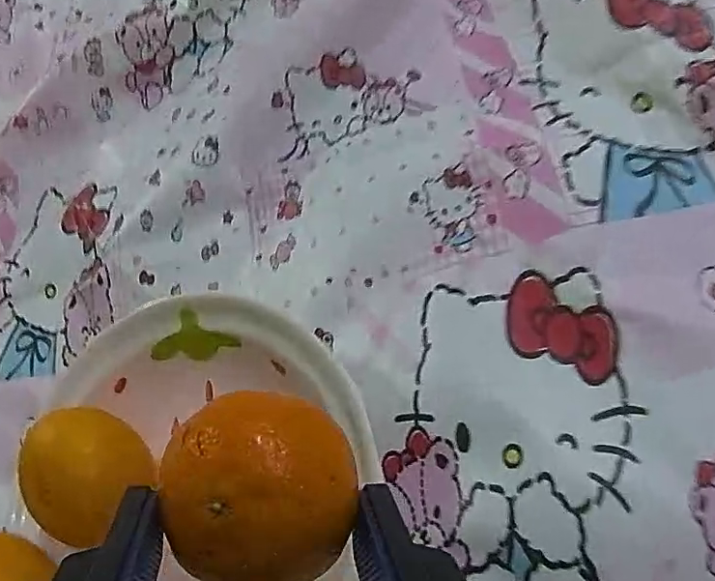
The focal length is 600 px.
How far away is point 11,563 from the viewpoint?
18.7cm

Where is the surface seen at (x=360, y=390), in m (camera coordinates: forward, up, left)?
(0.225, -0.037, -0.002)

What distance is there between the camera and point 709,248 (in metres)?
0.184

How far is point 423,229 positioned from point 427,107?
67 mm

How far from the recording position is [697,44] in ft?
0.686

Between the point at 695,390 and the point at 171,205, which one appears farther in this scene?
the point at 171,205

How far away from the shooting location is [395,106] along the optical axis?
27.7 centimetres

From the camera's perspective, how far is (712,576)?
0.144 m

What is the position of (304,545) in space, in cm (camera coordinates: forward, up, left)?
(10.7, -4.9, 0.9)

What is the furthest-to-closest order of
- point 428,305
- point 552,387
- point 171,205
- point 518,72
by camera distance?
point 171,205, point 518,72, point 428,305, point 552,387

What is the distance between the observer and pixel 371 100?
28.4 cm

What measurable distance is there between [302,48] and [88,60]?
16.6 cm

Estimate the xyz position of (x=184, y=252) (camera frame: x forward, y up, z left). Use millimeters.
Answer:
(286, 19, 85)

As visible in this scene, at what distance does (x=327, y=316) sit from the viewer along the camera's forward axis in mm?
245

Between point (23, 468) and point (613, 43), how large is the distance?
12.44 inches

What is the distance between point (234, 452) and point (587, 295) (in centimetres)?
14.1

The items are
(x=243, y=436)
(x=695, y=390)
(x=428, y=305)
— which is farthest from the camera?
(x=428, y=305)

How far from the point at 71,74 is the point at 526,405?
35.1cm

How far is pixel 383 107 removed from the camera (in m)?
0.279

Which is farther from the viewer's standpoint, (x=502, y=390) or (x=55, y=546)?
(x=55, y=546)

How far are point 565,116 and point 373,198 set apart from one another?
3.61 inches

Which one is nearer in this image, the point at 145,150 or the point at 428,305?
the point at 428,305

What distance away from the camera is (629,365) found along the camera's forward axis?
18.1 cm
